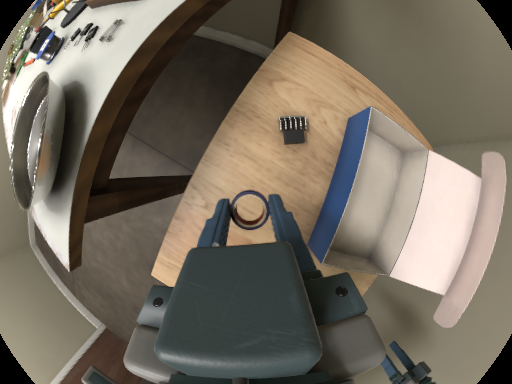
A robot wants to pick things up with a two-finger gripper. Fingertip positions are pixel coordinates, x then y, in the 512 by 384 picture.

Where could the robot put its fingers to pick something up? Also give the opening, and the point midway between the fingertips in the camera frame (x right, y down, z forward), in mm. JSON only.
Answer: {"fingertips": [[271, 131], [311, 130]], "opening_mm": 63, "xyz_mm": [55, -92, 253]}

